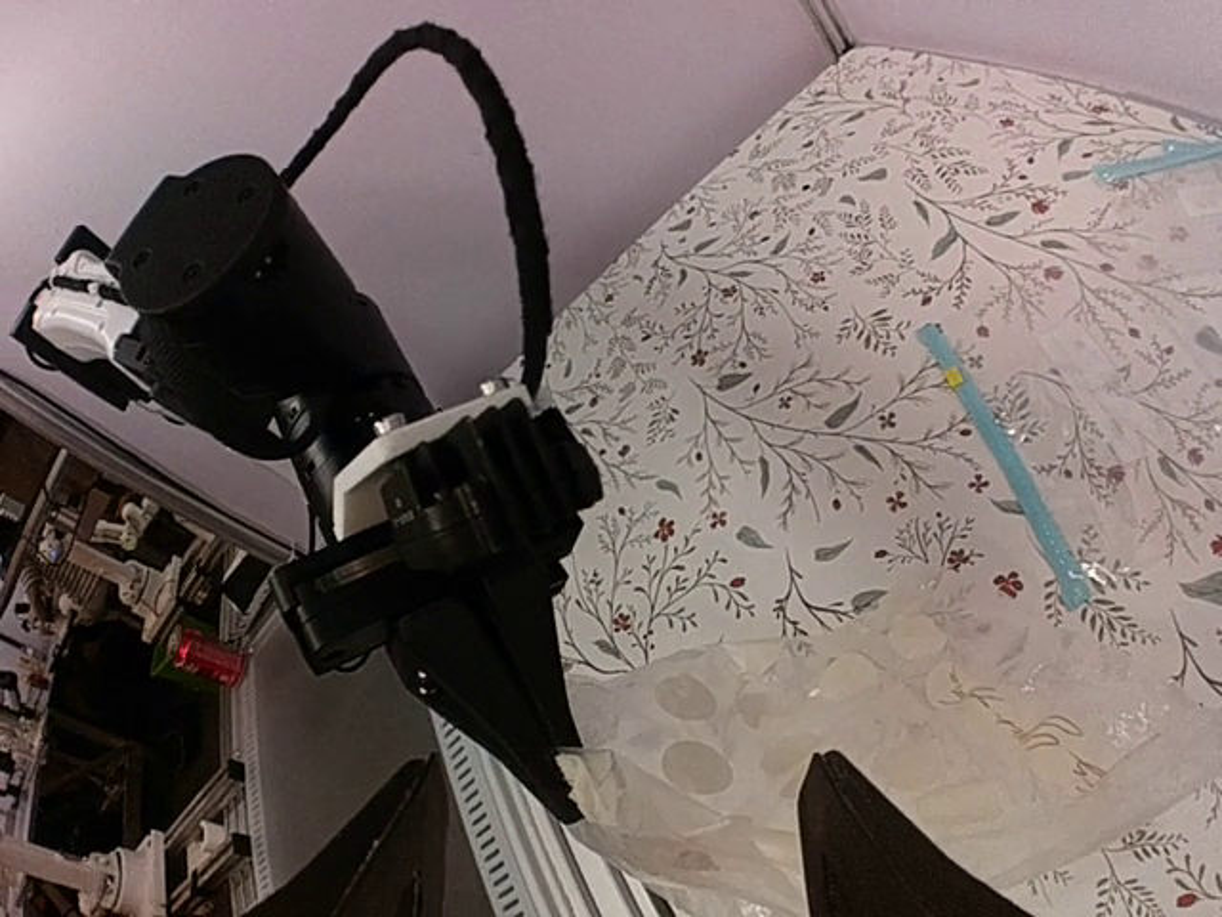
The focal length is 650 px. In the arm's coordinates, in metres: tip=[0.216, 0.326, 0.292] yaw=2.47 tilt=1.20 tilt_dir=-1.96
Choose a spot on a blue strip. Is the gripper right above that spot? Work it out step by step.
Blue strip: pixel (1075, 591)
Going straight down, the gripper lands at: (937, 824)
Gap right in the image: about 0.105 m
Gap up in the image: about 0.101 m
Image right, in the arm's axes = (cos(yaw), sin(yaw)) = (cos(2.47), sin(2.47)) = (-0.783, 0.622)
Image up, in the arm's axes = (-sin(yaw), cos(yaw)) = (-0.622, -0.783)
Move = gap right * image right + gap up * image up = 0.105 * (-0.783, 0.622) + 0.101 * (-0.622, -0.783) = (-0.145, -0.014) m
Target = tip + move = (0.216, 0.326) + (-0.145, -0.014) = (0.071, 0.312) m
Distance to move = sqrt((-0.145)^2 + (-0.014)^2) = 0.146 m
Lined up (within 0.02 m)? 0.146 >= 0.02, so no
